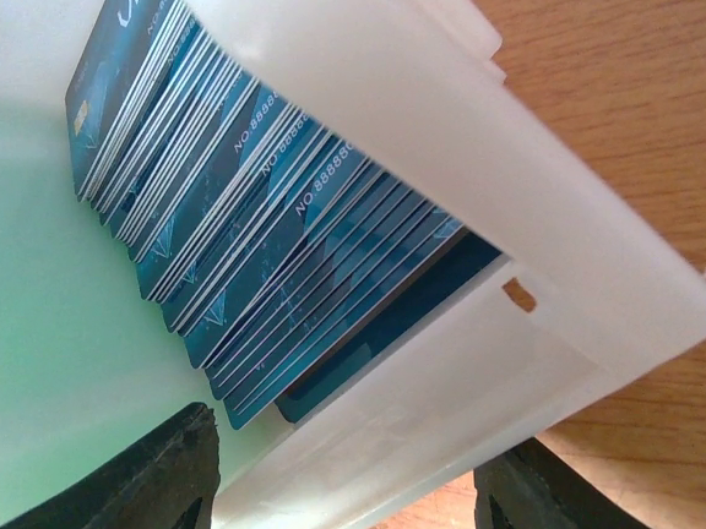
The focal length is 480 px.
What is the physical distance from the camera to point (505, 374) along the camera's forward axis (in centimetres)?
6.9

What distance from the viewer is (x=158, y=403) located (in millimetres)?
118

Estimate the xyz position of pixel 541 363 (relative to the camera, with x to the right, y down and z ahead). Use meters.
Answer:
(0.026, 0.014, 0.066)

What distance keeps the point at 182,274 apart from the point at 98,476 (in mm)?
71

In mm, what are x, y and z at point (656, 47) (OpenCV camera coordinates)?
(53, -38, 84)

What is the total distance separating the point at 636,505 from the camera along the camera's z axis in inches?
3.63

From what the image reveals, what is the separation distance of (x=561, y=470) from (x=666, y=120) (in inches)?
2.45

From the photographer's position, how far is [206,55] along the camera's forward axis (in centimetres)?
11.0

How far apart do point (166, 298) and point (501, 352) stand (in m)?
0.10

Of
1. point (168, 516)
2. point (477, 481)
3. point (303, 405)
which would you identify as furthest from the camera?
point (303, 405)

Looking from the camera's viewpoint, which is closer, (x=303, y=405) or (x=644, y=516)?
(x=644, y=516)

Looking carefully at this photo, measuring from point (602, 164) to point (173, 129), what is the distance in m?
0.10

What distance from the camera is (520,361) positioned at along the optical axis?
0.07 m

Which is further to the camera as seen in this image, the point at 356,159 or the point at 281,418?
the point at 281,418

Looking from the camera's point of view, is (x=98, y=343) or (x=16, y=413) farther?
(x=98, y=343)

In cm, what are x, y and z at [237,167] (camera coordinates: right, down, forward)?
(-2.7, -2.2, 11.0)

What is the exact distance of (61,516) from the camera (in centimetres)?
5.2

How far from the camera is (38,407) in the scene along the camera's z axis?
0.10 m

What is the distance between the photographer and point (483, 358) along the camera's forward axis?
0.07 meters

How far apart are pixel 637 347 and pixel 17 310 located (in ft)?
0.42

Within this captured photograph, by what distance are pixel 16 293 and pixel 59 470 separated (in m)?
0.05

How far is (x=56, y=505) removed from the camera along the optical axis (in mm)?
54

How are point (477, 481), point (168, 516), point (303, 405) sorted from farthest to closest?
point (303, 405)
point (477, 481)
point (168, 516)
